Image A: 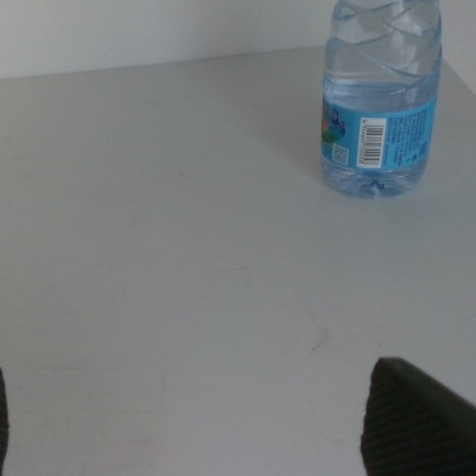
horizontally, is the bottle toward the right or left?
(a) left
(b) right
(b) right
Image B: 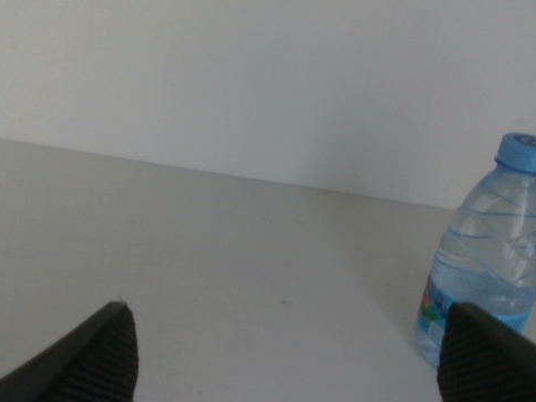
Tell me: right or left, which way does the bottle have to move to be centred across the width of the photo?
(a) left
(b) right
(a) left
